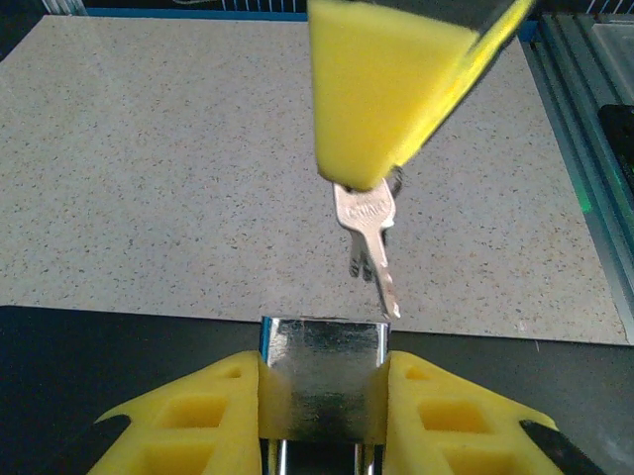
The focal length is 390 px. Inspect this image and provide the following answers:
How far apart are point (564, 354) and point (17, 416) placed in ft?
1.317

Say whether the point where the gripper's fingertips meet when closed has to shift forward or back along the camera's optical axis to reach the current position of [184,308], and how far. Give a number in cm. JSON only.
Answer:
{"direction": "forward", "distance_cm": 22.2}

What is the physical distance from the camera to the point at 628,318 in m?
0.305

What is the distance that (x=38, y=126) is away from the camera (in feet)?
1.455

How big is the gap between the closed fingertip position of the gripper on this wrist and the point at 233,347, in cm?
21.9

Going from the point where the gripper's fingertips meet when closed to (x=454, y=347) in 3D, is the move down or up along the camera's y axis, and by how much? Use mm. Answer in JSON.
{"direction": "down", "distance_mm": 50}

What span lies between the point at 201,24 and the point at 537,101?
467 millimetres

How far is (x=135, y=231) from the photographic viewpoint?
1.177 feet

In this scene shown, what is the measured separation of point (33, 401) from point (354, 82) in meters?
0.328

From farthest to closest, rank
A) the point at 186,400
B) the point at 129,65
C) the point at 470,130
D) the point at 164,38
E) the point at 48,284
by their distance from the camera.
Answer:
the point at 164,38, the point at 129,65, the point at 470,130, the point at 48,284, the point at 186,400

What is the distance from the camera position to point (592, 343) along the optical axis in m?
0.292

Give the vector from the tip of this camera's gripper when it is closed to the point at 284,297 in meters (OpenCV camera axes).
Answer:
(-0.028, 0.016, 0.226)

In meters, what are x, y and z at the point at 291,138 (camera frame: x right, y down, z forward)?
(-0.028, -0.109, 0.423)

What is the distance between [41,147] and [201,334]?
0.302m

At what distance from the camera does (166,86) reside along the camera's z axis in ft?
1.573

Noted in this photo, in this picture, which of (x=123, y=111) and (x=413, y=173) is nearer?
(x=413, y=173)

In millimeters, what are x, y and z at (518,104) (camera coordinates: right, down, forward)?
(236, -155, 447)

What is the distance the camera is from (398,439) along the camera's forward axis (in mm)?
61

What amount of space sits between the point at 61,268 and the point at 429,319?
0.319m

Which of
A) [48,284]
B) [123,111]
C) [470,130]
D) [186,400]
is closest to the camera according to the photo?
[186,400]

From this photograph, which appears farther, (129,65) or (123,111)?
(129,65)

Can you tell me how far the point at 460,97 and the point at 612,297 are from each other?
301 mm

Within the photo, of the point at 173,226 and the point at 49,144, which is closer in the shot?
the point at 173,226

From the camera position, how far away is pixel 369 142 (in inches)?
3.35

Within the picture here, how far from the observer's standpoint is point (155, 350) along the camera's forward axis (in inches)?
11.67

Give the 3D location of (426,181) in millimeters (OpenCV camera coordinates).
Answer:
(109, -55, 385)

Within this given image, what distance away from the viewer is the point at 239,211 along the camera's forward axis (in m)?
0.369
